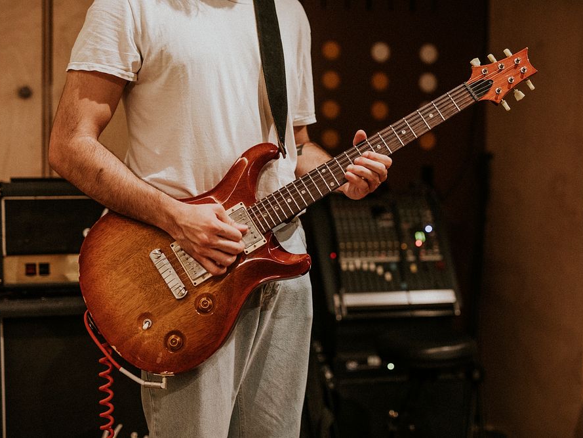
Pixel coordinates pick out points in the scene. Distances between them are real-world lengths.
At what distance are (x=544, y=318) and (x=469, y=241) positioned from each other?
631 millimetres

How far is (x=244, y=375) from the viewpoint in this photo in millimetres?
1430

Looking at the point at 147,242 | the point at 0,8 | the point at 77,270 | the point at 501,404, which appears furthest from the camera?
the point at 501,404

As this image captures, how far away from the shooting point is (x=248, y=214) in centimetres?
136

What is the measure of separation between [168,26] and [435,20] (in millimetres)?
2131

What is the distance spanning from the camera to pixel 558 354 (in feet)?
8.35

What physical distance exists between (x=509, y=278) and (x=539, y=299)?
245 millimetres

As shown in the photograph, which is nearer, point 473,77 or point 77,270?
point 473,77

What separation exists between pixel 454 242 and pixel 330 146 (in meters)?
0.86

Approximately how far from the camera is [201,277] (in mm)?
1313

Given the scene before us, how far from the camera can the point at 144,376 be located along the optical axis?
132 cm

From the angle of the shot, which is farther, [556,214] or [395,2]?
[395,2]

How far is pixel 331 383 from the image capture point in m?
2.29

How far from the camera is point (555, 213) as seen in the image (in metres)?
2.59

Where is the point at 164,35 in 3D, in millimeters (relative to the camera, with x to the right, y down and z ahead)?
(-289, -418, 1330)

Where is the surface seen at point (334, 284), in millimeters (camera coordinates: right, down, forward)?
(179, 271, 2414)

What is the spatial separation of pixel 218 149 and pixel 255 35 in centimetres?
32

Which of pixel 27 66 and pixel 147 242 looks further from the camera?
pixel 27 66

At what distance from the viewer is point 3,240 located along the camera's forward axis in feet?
6.18

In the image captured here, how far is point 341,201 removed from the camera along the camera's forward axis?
2592 mm

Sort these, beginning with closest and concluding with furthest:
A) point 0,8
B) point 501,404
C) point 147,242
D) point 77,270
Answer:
point 147,242
point 77,270
point 0,8
point 501,404

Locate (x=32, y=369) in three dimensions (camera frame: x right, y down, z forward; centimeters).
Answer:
(-85, 49, 190)

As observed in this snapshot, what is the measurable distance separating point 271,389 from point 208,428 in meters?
0.21
